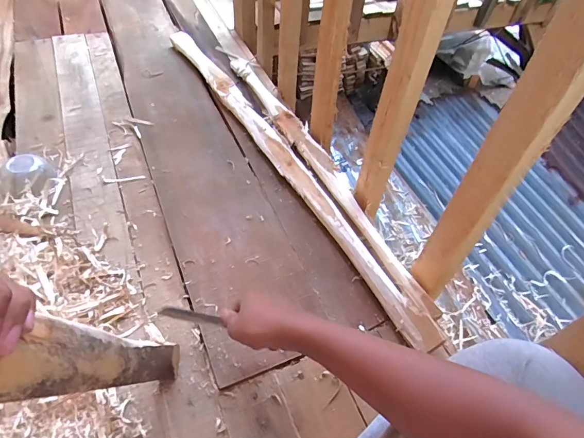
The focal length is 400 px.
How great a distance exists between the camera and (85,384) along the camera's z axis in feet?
0.94

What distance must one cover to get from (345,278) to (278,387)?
208mm

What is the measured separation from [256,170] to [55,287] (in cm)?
40.6

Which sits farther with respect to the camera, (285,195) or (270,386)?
(285,195)

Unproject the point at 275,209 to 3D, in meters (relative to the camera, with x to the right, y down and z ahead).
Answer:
(-0.031, -0.017, 0.751)

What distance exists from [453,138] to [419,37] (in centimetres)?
120.7

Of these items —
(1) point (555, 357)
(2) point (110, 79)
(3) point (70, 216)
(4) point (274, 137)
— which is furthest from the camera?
(2) point (110, 79)

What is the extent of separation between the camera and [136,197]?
0.75m

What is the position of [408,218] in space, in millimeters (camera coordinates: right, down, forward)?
(392, -3, 1338)

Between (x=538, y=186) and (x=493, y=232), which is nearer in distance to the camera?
(x=493, y=232)

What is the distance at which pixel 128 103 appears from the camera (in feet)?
3.03

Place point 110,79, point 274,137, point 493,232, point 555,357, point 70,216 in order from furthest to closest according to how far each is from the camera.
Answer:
1. point 493,232
2. point 110,79
3. point 274,137
4. point 70,216
5. point 555,357

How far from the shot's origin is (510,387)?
0.33 metres

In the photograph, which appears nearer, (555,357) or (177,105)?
(555,357)

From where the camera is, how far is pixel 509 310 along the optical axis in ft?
4.12

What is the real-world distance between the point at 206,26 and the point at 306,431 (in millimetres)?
1145

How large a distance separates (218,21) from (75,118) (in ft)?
1.96

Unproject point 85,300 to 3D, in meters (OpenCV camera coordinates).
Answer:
(-0.312, 0.123, 0.602)

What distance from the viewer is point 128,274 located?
0.65m

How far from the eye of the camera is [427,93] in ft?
5.45

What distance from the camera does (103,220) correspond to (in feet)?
2.35

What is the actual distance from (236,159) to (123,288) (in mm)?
335

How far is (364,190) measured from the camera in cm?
74.5
